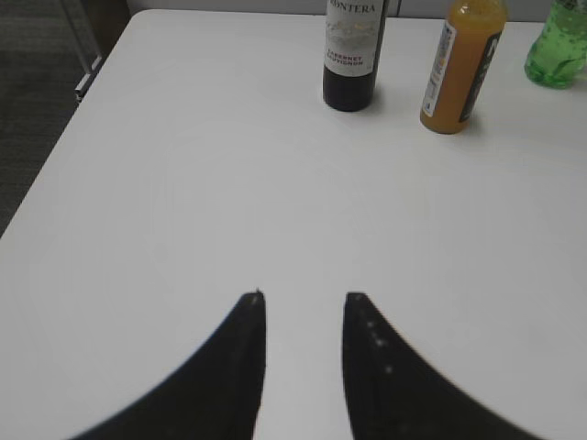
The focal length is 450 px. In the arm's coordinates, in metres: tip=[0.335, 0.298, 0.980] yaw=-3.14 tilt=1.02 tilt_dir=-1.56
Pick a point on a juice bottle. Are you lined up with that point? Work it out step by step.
Juice bottle: at (475, 22)
Spot straight below the gripper: below the image
Gap right in the image ≈ 0.144 m
Gap up in the image ≈ 0.312 m
Image right, in the arm's axes = (cos(yaw), sin(yaw)) = (cos(-3.14), sin(-3.14)) = (-1.000, -0.002)
Image up, in the arm's axes = (-sin(yaw), cos(yaw)) = (0.002, -1.000)
Move = gap right * image right + gap up * image up = 0.144 * (-1.000, -0.002) + 0.312 * (0.002, -1.000) = (-0.143, -0.312) m
Goal = tip + move = (0.335, 0.298) + (-0.143, -0.312) = (0.192, -0.014) m
Distance to move = sqrt((-0.143)^2 + (-0.312)^2) = 0.343 m
Lined up (within 0.02 m)? 0.343 >= 0.02, so no
